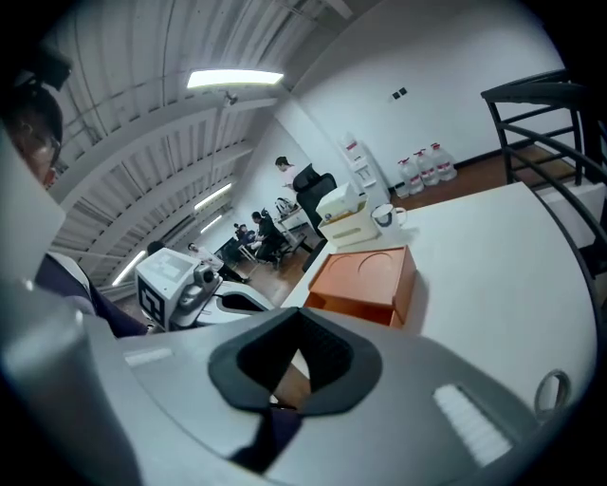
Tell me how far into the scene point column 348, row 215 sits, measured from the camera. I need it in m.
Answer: about 0.487 metres
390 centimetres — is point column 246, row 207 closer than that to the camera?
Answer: no
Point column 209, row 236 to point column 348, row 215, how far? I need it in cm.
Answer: about 518.6 centimetres
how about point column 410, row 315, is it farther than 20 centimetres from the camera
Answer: yes
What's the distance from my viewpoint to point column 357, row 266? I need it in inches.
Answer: about 14.1 inches
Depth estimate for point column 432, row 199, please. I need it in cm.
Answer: about 150.7 centimetres
